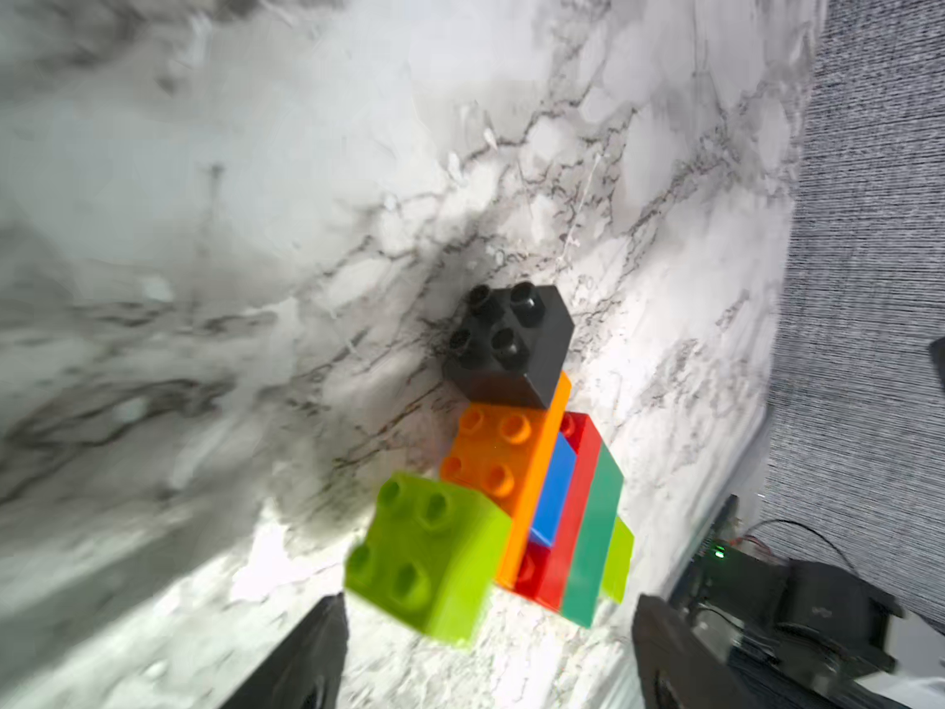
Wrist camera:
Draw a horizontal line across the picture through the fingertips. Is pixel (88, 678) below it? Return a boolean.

true

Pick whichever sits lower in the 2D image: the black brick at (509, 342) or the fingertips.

the fingertips

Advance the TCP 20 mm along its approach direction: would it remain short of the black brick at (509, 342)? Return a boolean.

true

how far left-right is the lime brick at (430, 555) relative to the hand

left 1.1 cm

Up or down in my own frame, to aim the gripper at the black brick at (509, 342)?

up

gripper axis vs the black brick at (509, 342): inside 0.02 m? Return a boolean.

false

